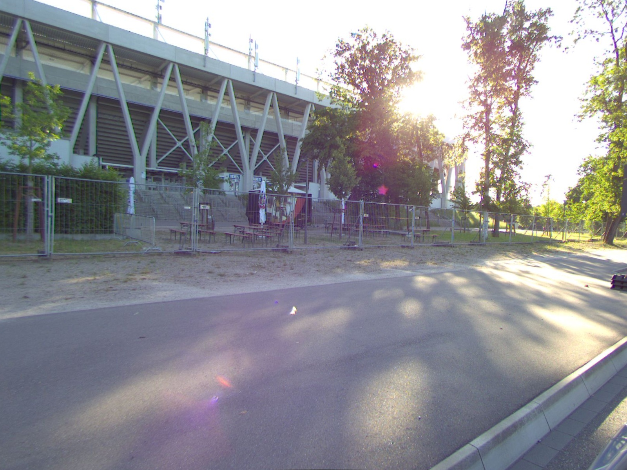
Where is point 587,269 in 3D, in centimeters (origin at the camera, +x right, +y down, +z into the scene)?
(923, 111, 1283)

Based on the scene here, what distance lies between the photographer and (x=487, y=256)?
50.5ft

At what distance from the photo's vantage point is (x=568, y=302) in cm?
690

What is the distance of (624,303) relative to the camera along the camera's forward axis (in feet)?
23.3

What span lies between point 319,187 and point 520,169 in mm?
41120

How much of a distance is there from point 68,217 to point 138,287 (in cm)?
1030

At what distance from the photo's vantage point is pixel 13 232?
45.0 ft

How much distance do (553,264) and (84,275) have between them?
47.8 feet

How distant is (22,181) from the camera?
13810mm

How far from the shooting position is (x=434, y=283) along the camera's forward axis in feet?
27.8

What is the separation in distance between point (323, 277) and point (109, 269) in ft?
15.1

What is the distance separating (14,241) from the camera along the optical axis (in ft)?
39.1

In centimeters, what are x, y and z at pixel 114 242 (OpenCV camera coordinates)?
(-701, 24, 1390)

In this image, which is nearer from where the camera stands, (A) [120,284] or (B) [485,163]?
(A) [120,284]

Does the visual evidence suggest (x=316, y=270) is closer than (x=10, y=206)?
Yes

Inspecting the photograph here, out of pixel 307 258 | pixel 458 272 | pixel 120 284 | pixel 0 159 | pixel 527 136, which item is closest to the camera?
pixel 120 284

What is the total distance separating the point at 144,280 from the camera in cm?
738

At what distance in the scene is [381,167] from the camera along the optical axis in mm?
33488

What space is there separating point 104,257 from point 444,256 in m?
11.2

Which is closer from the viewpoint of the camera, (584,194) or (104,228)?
(104,228)

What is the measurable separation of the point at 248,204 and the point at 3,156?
715 inches

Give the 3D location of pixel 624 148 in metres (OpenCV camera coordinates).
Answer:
(25.29, -6.80, 30.86)

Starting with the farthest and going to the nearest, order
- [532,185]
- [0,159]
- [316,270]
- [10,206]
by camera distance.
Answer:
[532,185] > [0,159] > [10,206] > [316,270]
